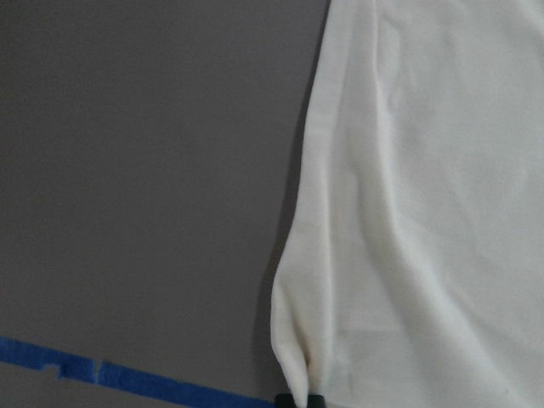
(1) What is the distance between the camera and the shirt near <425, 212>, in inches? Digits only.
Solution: 6.4
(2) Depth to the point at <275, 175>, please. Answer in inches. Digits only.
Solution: 6.0
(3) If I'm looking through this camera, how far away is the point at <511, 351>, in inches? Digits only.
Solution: 6.8
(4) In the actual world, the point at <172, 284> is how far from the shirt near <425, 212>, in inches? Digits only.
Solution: 4.2
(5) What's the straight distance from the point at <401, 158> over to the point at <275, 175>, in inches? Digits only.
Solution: 2.0
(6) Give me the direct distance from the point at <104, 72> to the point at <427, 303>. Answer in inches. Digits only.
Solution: 6.1
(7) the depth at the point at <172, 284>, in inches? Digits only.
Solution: 6.2
